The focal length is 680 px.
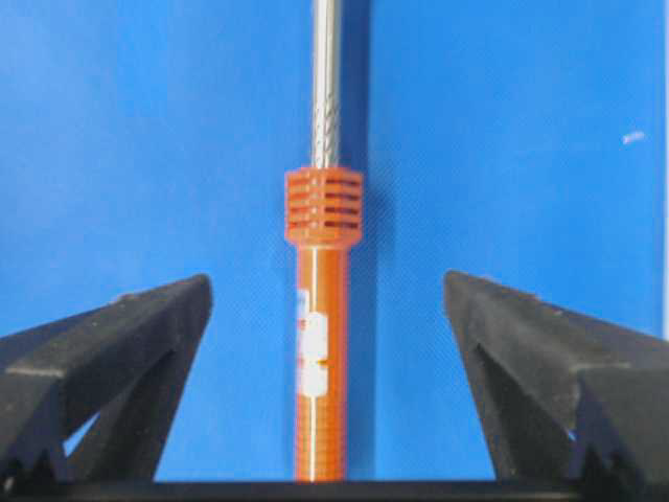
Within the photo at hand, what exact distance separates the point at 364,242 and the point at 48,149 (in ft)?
0.363

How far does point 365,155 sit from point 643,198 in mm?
92

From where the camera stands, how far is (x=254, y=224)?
9.03 inches

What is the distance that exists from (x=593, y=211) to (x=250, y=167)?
115 millimetres

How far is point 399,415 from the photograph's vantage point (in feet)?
0.734

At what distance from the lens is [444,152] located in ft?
0.740

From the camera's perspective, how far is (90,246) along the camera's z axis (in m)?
0.228

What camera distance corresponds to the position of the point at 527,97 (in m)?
0.224

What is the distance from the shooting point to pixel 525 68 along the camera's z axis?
0.737 feet

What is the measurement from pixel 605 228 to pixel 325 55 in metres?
0.107

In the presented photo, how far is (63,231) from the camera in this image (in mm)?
228

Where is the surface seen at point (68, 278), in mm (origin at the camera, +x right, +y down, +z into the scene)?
(-88, 6, 229)

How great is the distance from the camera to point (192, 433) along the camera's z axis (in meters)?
0.225

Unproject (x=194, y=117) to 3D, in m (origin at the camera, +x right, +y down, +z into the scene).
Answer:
(-0.046, -0.049, 0.231)

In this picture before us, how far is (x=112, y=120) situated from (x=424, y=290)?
0.392 feet

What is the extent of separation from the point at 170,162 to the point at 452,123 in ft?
0.313

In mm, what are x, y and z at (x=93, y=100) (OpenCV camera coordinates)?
(-80, -54, 229)

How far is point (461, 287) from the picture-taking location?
0.480 feet
